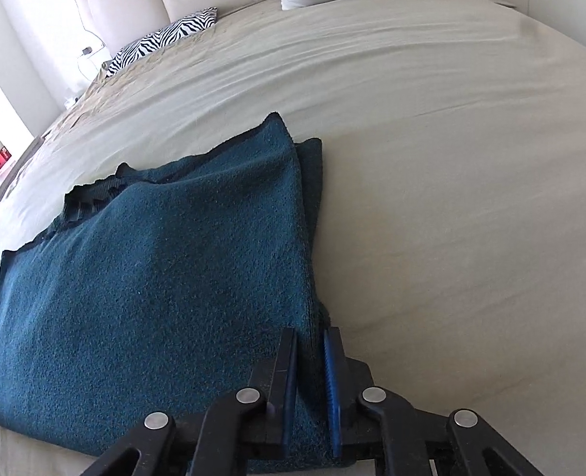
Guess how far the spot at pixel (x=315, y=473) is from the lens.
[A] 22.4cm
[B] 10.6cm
B
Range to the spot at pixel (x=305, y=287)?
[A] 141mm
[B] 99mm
A
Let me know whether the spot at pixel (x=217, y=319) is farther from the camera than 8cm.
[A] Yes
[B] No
A
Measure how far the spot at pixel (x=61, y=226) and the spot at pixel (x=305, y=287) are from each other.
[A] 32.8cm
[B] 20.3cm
A
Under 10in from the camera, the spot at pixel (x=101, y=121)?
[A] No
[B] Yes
A
